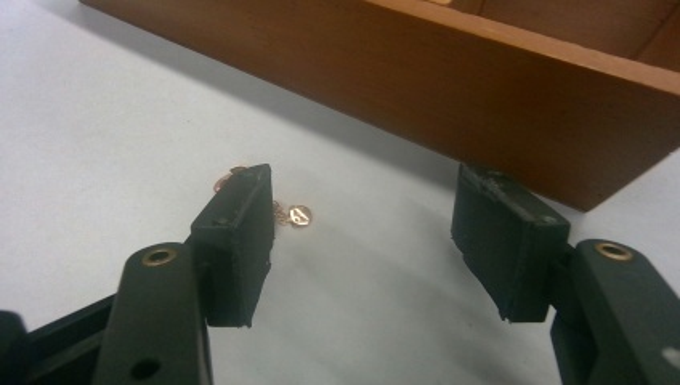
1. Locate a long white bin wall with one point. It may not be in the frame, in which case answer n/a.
n/a
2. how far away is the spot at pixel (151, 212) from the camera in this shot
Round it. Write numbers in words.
Twelve centimetres.
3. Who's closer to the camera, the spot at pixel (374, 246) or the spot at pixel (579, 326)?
The spot at pixel (579, 326).
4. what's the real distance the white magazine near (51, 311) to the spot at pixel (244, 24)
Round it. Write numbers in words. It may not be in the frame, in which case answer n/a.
n/a
